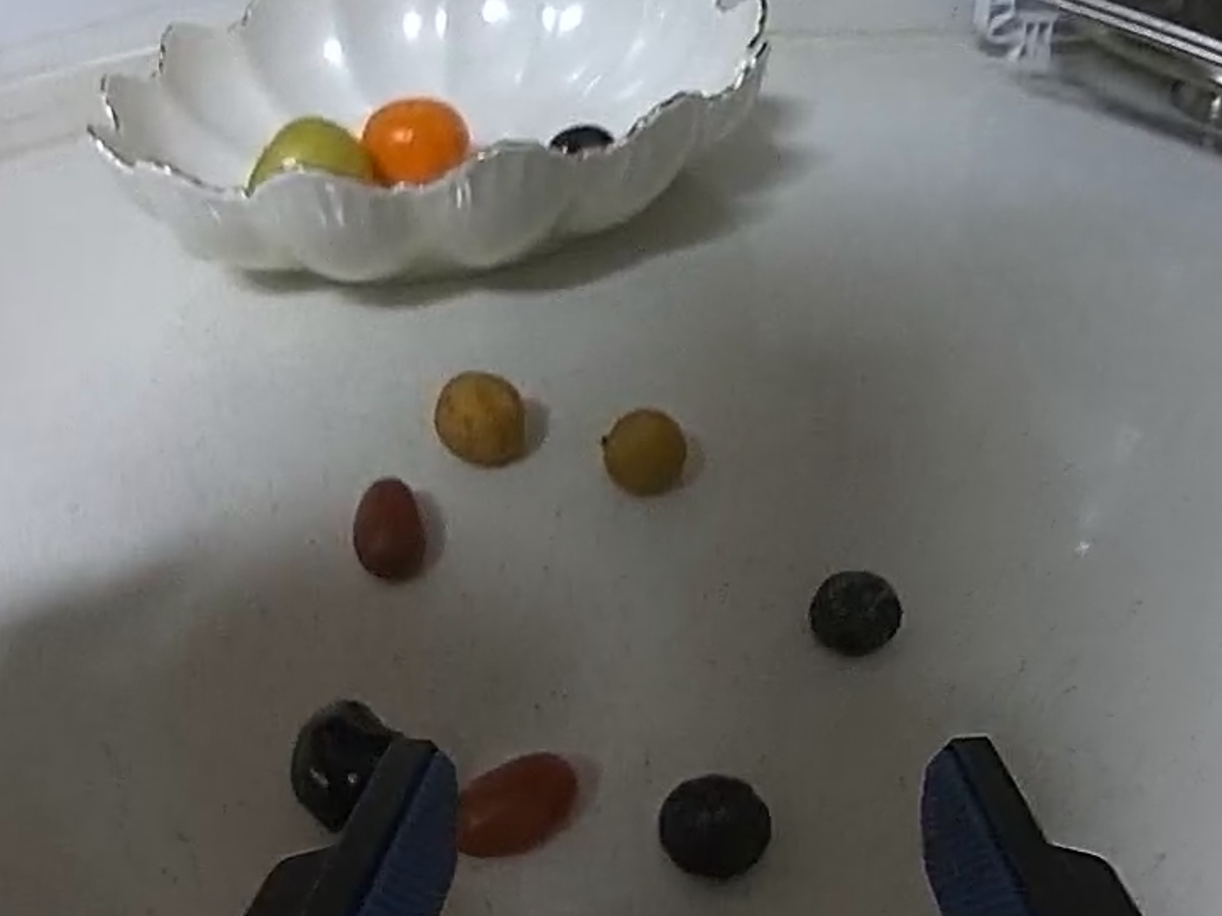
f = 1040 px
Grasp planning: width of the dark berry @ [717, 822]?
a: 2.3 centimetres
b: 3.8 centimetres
a
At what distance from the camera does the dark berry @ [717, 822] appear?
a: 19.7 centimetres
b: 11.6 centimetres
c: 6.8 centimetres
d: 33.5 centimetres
a
